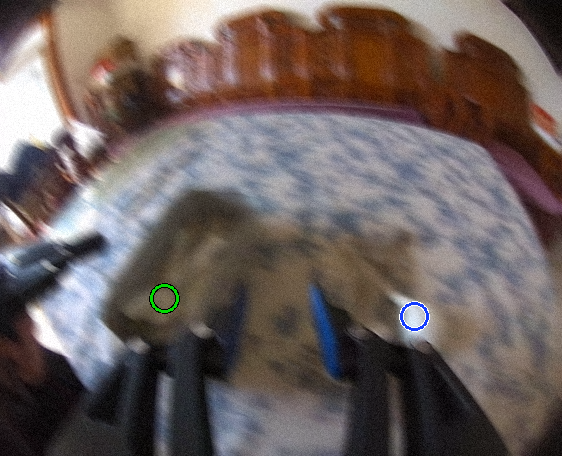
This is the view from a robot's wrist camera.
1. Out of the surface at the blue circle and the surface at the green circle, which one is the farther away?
The surface at the green circle, I'd say.
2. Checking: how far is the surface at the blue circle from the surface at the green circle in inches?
Somewhere around 10.5 inches.
